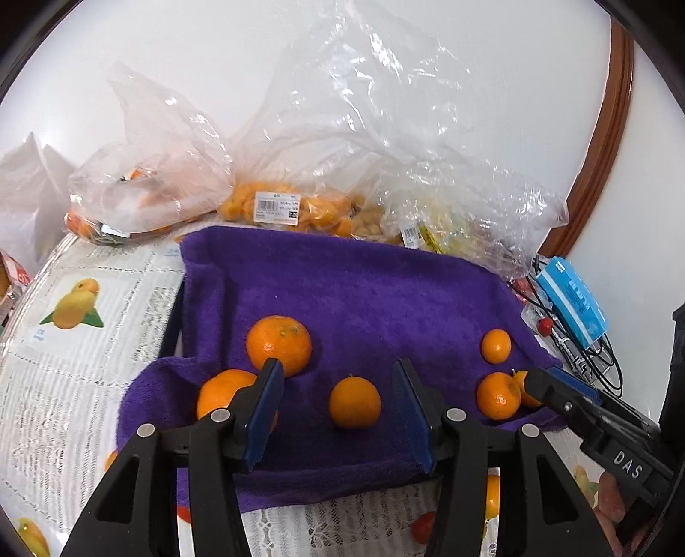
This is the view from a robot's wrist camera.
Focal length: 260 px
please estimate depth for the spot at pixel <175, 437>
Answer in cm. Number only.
6.4
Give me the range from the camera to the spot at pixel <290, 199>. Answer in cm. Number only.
28.5
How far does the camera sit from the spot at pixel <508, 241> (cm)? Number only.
26.8
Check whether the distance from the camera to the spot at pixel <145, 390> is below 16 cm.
Yep.
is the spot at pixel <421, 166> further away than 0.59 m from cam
Nope.
